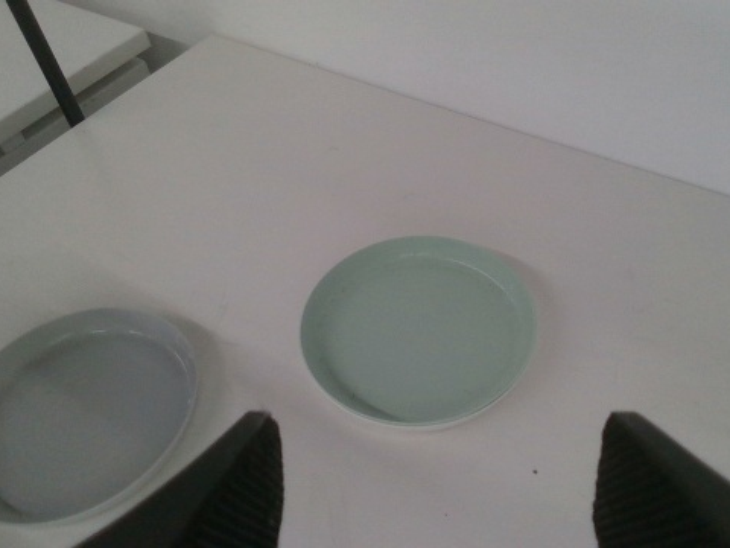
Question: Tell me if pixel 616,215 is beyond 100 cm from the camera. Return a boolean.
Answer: false

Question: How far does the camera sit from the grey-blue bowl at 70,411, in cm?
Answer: 53.8 cm

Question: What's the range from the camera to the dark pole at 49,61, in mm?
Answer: 766 mm

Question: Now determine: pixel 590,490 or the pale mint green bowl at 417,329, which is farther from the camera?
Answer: the pale mint green bowl at 417,329

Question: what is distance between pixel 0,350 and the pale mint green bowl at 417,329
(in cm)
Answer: 33.5 cm

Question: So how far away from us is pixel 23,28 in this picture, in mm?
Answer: 730 mm

